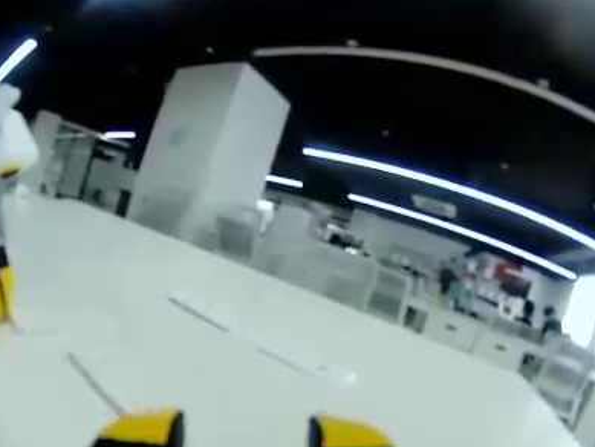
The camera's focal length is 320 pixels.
Input: Tell me the distance between the camera and the surface at (292, 388).
(A) 11.9in
(B) 5.8in
Output: (A)
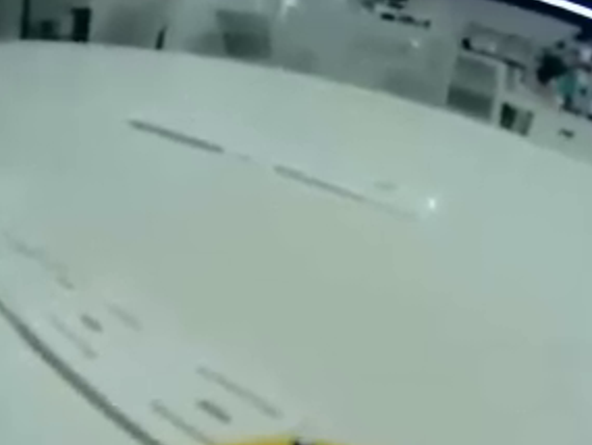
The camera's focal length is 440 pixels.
Input: Tell me the distance between the camera and the surface at (524, 11).
(A) 167.2in
(B) 243.4in
Output: (A)
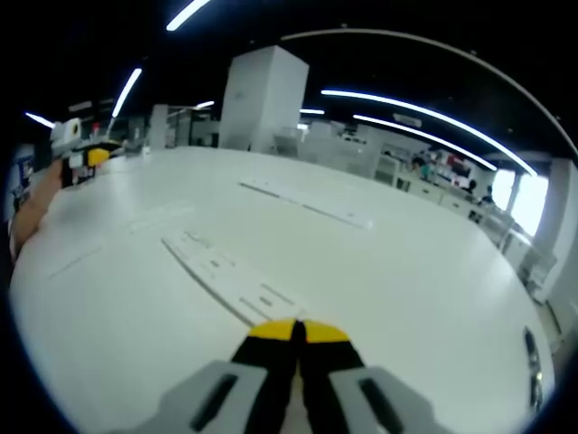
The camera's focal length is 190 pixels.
Input: Tell me the distance between the camera and the surface at (283, 197).
(A) 14.2in
(B) 8.2in
(C) 4.8in
(D) 2.8in
Output: (A)
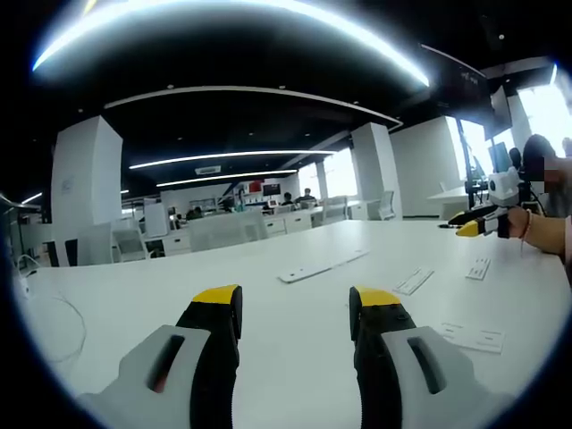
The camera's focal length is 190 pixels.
Input: Tell me the distance between the camera and the surface at (403, 96).
(A) 111.2in
(B) 24.2in
(C) 11.3in
(D) 51.9in
Output: (A)
